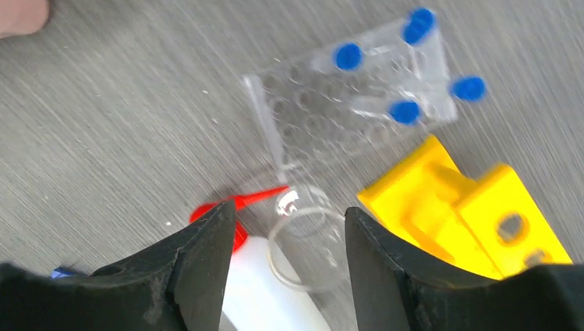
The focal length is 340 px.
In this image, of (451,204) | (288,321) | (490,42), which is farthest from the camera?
(490,42)

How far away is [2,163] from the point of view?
0.25m

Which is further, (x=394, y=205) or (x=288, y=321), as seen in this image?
(x=394, y=205)

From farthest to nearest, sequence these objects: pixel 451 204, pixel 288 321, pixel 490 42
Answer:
1. pixel 490 42
2. pixel 288 321
3. pixel 451 204

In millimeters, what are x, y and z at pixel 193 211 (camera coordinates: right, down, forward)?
(-76, 35, 261)

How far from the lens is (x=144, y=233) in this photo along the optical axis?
10.61 inches

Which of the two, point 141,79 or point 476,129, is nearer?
point 141,79

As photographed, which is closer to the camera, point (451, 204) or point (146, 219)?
point (451, 204)

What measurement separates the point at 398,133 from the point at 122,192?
0.22m

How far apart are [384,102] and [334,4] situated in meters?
0.08

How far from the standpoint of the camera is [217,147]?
0.26 meters

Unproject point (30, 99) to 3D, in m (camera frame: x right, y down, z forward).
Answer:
(-0.185, -0.047, 0.239)

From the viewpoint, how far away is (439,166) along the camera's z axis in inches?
10.15

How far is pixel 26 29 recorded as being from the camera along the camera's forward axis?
208mm

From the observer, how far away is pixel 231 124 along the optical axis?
0.838 ft

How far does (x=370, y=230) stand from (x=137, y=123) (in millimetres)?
205

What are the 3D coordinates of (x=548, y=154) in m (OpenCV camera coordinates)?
(0.221, -0.010, 0.286)

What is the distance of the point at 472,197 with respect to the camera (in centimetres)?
18.9

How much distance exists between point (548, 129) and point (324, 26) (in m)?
0.21

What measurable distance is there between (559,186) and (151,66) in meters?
0.35

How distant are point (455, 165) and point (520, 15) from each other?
4.87 inches

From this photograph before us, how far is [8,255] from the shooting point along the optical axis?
0.864ft

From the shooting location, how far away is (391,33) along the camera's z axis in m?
0.25
